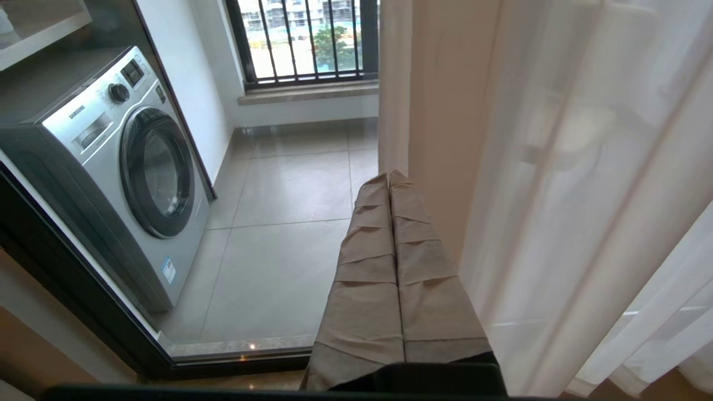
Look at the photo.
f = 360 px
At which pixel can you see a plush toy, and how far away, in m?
not found
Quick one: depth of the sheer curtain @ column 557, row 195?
around 0.492 m
